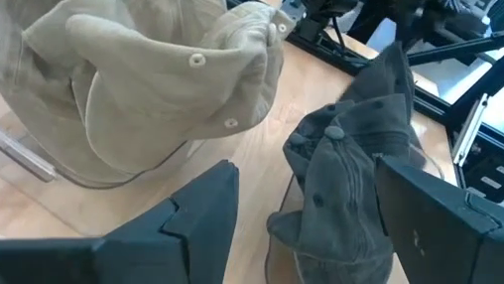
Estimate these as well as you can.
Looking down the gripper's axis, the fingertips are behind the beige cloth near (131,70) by 0.084 meters.
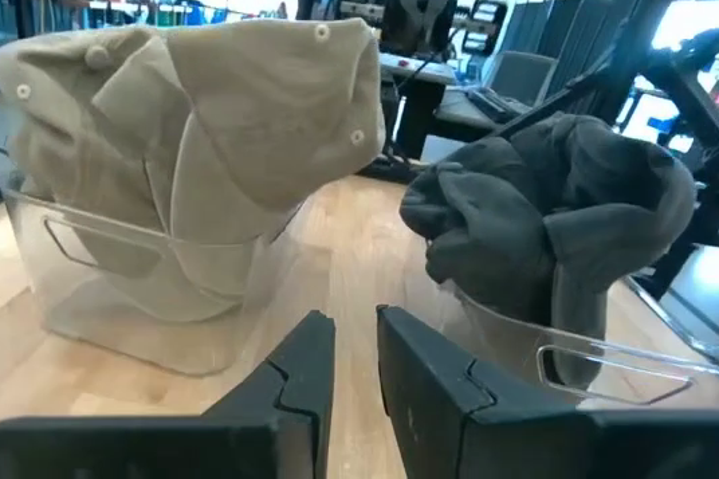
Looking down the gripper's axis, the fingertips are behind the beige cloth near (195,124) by 0.163 meters.
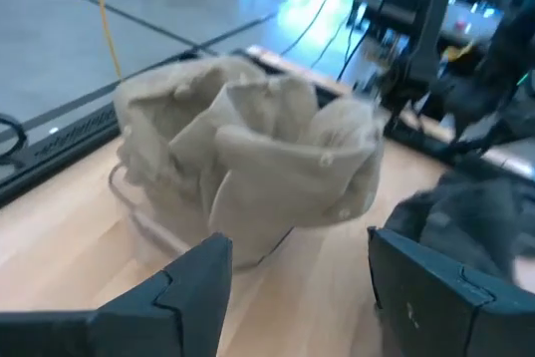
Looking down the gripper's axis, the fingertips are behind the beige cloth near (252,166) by 0.119 meters.
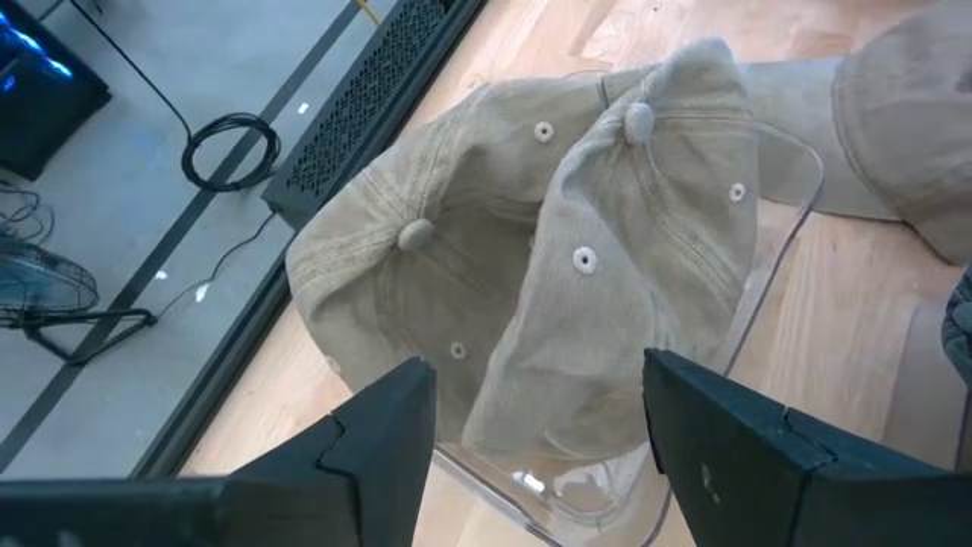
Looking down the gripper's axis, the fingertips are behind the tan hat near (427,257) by 0.112 meters.
